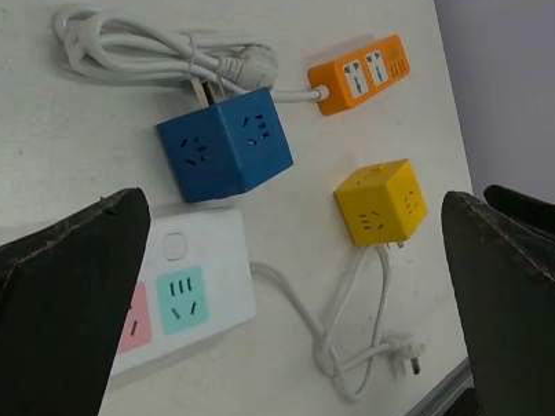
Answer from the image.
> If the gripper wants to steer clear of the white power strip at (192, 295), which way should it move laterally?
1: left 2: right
2: right
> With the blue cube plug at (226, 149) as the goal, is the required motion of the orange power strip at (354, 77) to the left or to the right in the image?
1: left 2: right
1: left
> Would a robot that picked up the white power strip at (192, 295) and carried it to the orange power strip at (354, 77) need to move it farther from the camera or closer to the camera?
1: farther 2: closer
1: farther
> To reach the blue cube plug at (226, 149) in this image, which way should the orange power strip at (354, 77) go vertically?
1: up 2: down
2: down
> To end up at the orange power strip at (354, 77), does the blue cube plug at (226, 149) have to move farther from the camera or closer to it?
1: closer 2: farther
2: farther
